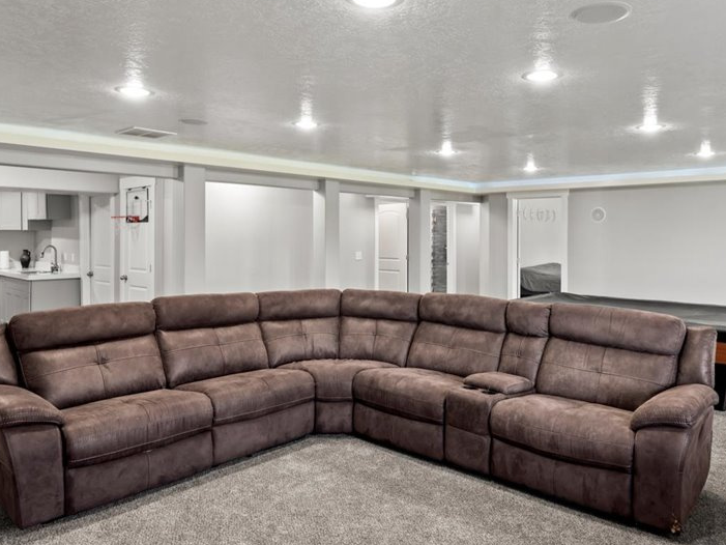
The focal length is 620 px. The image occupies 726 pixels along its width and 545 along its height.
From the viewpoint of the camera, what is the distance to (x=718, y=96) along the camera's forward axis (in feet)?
11.5

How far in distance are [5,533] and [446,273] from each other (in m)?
8.17

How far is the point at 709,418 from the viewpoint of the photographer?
128 inches

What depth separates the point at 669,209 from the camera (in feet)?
25.3

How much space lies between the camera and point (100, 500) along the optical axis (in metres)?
3.35

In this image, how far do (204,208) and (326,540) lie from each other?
4.56 meters

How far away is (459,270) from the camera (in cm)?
1097

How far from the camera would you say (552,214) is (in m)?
10.1

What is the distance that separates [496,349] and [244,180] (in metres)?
4.08

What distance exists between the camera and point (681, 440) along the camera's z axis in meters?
2.80

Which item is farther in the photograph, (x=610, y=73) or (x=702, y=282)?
(x=702, y=282)

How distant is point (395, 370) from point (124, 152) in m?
3.37

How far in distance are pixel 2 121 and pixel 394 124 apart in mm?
3036

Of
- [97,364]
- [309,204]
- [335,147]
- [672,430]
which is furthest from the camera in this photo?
[309,204]

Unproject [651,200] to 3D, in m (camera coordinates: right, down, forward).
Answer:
(3.87, -0.96, 7.86)

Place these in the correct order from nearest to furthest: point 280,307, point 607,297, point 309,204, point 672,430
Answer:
1. point 672,430
2. point 280,307
3. point 607,297
4. point 309,204

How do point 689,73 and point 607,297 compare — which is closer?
point 689,73

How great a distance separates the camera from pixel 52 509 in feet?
10.5

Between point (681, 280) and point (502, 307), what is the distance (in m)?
4.52

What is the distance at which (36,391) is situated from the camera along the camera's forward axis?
145 inches

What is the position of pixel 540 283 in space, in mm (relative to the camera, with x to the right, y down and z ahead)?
(3137, 182, 10630)

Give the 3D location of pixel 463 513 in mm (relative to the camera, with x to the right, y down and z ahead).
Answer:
(520, 1214, 3171)

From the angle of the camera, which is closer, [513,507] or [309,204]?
[513,507]
